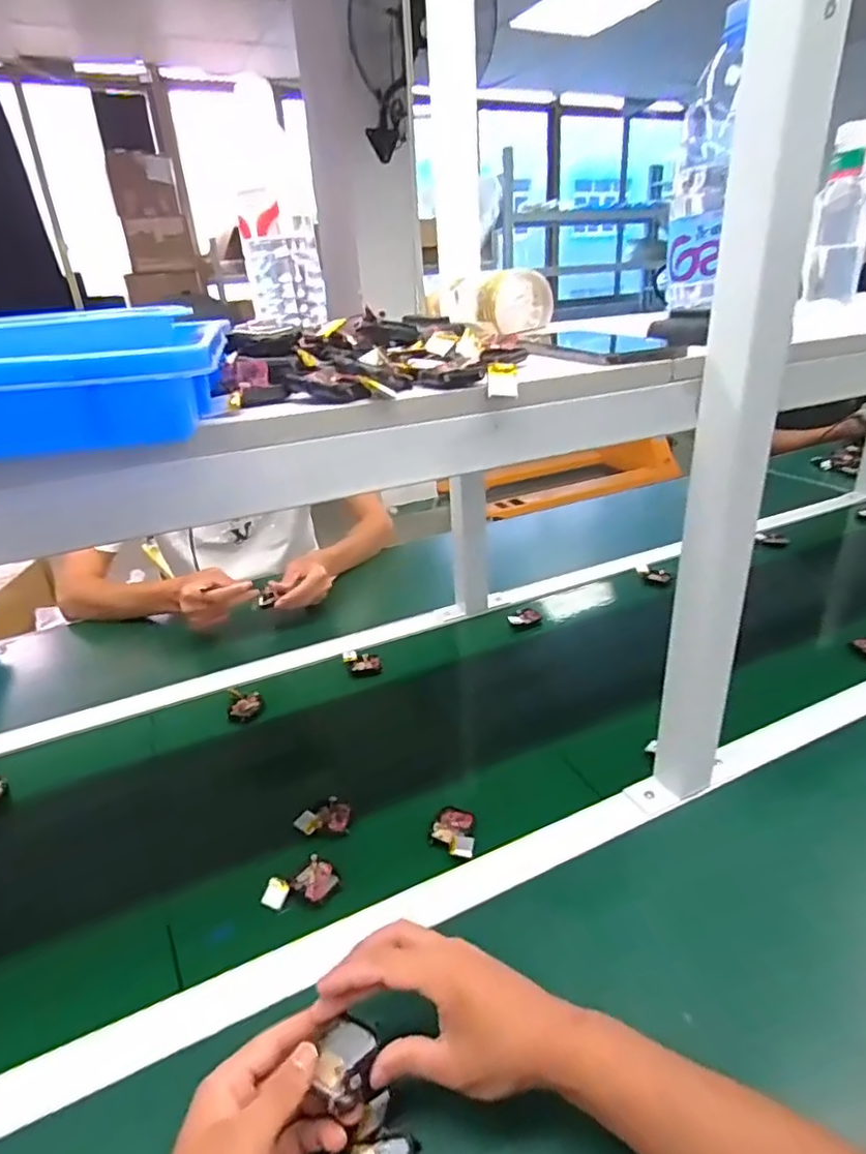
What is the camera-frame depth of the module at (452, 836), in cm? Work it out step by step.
Opposite edges: (452, 806), (452, 857)
Actual size across the view ≈ 4.8 cm
Size in pixels = 857 - 806 = 51 px
Focal length ≈ 620 px
Depth = focal length × actual size / size in pixels = 620 × 4.8 / 51 = 58.4 cm
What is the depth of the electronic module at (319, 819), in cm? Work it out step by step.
Opposite edges: (294, 820), (352, 817)
Actual size across the view ≈ 5.9 cm
Size in pixels = √((352 - 294)² + (820 - 817)²) = 58 px
Depth = focal length × actual size / size in pixels = 620 × 5.9 / 58 = 63.1 cm
